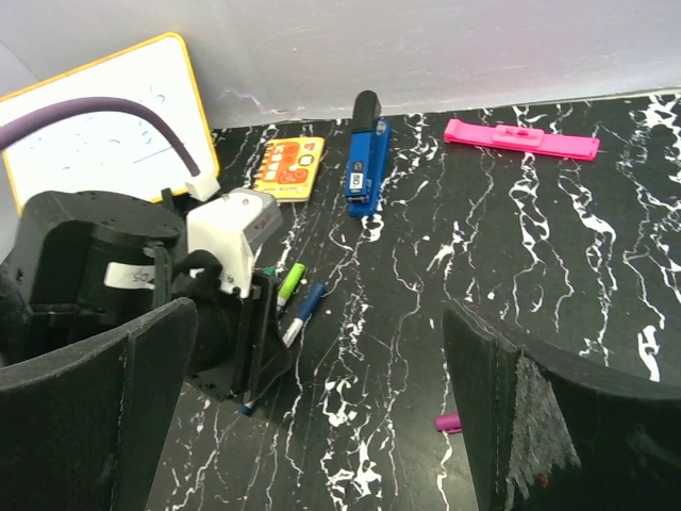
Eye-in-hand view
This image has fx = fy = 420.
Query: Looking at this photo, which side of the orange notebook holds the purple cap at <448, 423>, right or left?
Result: right
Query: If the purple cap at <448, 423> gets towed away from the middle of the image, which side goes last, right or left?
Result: left
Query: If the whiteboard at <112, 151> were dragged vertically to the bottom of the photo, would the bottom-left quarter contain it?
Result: yes
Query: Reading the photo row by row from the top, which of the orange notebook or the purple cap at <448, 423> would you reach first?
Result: the orange notebook
